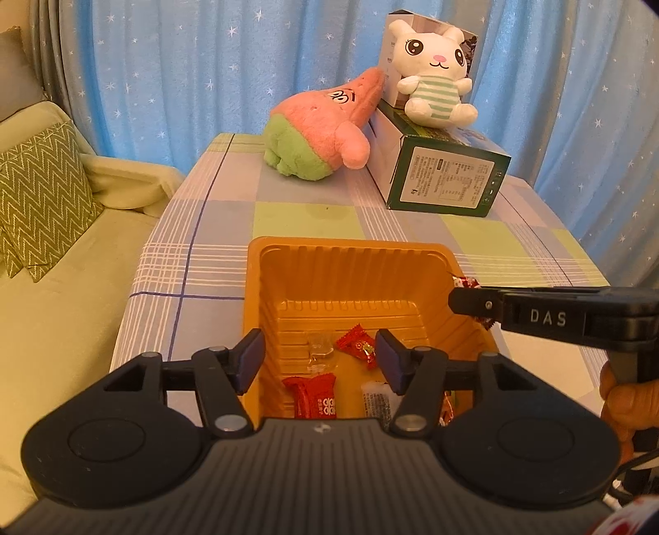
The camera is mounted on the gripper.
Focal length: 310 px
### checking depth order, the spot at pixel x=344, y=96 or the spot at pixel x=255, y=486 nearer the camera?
the spot at pixel x=255, y=486

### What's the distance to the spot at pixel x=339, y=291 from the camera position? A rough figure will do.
32cm

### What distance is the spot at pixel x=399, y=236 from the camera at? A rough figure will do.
42cm

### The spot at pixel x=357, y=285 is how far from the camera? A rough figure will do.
32cm

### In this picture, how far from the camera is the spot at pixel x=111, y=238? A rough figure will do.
79cm

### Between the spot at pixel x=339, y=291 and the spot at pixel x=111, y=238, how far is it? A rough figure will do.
83cm

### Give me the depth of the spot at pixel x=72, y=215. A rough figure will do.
73cm

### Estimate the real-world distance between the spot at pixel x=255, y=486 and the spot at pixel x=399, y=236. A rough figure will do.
41cm

